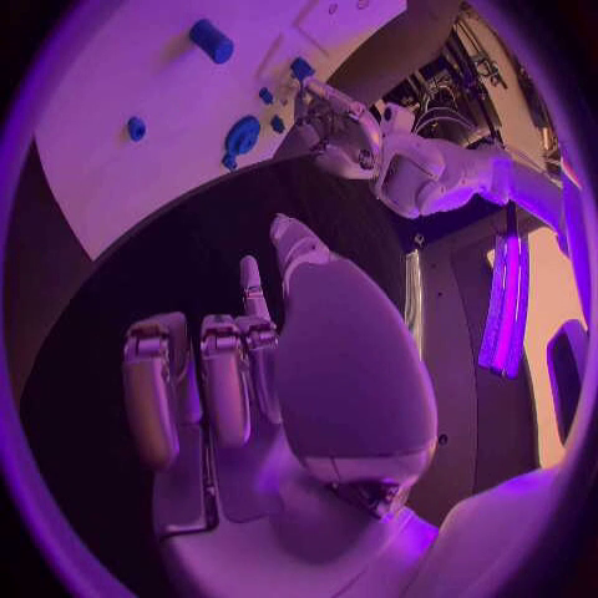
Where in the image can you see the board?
(112,136)

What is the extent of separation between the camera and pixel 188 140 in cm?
14.2

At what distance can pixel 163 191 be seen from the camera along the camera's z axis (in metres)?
0.173

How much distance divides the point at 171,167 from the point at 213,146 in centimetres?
6.7

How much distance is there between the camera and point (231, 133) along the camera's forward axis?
0.188 meters

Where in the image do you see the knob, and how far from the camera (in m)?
(242, 133), 0.195 m

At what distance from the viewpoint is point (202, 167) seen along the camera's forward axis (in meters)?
0.206

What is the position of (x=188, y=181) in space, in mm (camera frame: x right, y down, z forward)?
(-163, -144, 204)

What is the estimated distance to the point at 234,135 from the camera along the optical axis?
0.189 m

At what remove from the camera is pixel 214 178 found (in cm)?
25.5

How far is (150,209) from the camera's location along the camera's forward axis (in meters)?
0.172

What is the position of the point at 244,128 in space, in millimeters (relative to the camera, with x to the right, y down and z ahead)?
(-73, -198, 190)

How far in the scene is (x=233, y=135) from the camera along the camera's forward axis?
189 millimetres

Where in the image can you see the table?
(102, 201)
